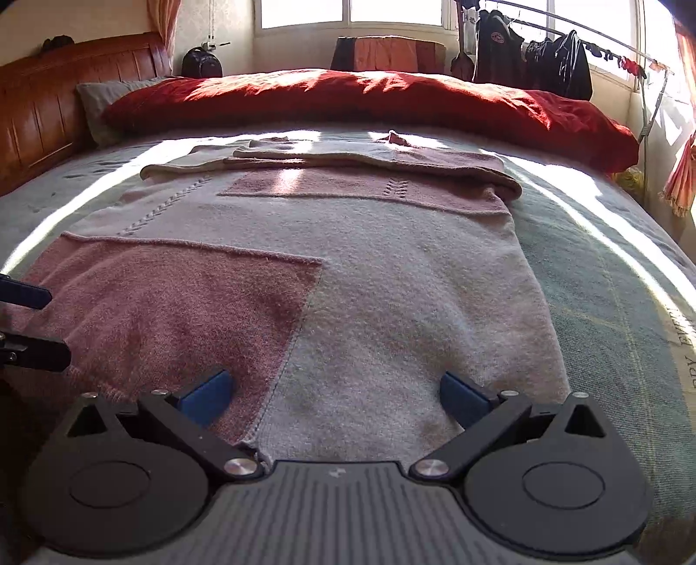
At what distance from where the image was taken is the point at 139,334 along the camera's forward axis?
15.8 cm

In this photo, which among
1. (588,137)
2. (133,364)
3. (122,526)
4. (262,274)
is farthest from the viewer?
(588,137)

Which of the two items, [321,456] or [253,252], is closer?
[321,456]

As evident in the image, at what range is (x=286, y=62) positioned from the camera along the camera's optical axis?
2114 mm

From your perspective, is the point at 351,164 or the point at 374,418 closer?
the point at 374,418

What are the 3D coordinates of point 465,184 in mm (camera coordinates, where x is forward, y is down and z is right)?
(302, -118, 132)

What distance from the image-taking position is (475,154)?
394 mm

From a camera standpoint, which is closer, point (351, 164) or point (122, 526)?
point (122, 526)

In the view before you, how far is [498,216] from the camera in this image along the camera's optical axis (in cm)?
24.7

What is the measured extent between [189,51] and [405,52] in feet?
4.406

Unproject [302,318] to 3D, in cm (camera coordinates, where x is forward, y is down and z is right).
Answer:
(17.0, 1.0, -1.8)

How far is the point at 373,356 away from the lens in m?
0.153

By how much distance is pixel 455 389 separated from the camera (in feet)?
0.390

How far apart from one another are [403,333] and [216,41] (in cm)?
256.1

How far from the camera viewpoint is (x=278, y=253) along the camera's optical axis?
20.9cm

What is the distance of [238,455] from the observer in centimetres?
6.1

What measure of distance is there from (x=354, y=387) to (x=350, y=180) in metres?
0.237

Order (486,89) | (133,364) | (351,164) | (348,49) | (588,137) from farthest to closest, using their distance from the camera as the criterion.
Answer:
(348,49)
(486,89)
(588,137)
(351,164)
(133,364)

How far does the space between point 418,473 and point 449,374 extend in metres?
0.082

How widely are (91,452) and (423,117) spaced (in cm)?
81.4

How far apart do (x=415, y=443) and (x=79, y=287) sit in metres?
0.254

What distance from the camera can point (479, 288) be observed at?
186mm

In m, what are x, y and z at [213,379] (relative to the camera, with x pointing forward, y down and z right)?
(0.117, 0.031, -0.048)
